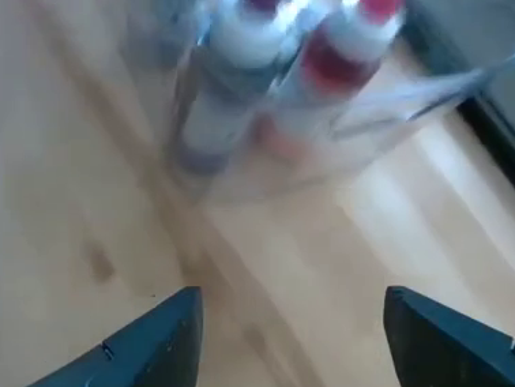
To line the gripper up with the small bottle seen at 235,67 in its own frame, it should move 22 millimetres to the left and 57 millimetres up.
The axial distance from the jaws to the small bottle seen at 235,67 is 86 millimetres.
